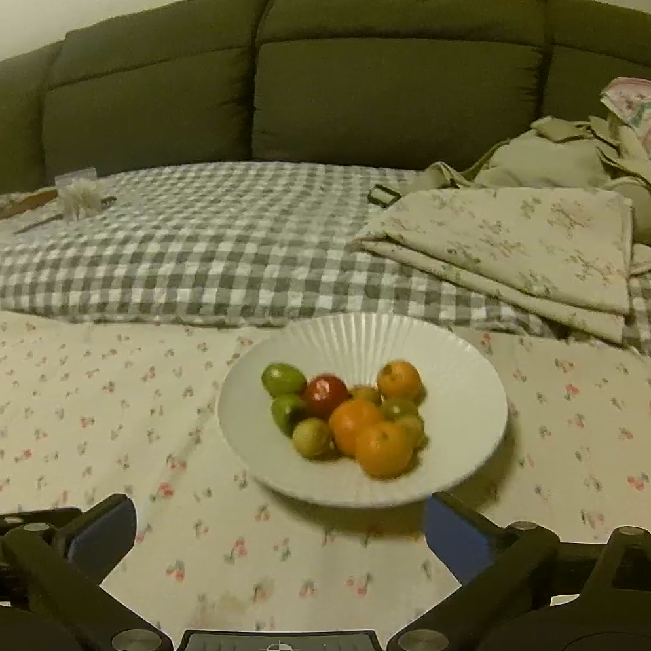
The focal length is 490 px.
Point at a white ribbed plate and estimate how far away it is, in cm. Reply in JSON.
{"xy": [464, 380], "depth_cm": 36.7}
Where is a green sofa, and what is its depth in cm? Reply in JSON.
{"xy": [346, 78], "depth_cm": 80.7}
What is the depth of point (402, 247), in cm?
48.8
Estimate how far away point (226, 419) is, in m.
0.35
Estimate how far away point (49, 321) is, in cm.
57.9
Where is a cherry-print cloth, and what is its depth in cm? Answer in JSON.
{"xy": [71, 399], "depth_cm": 45.1}
